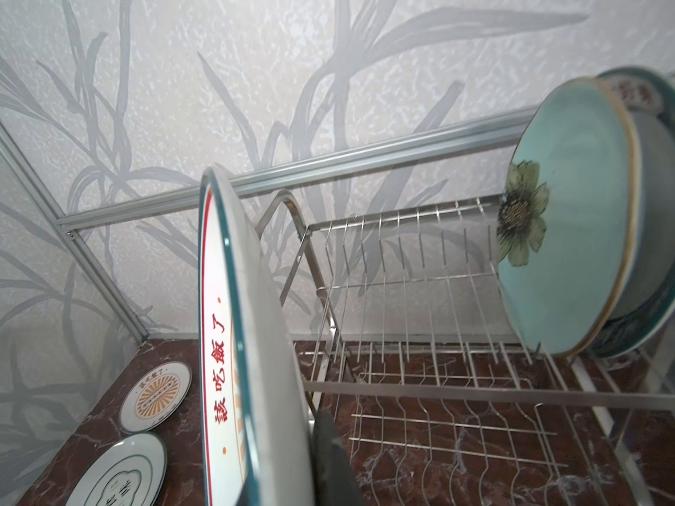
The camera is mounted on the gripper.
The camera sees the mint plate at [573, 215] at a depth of 26.1 cm.
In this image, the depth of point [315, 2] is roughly 41.5 cm.
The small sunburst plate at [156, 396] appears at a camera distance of 66.9 cm.
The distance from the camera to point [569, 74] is 42.5 cm.
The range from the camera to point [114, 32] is 46.5 cm.
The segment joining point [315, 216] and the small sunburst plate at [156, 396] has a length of 55.6 cm.
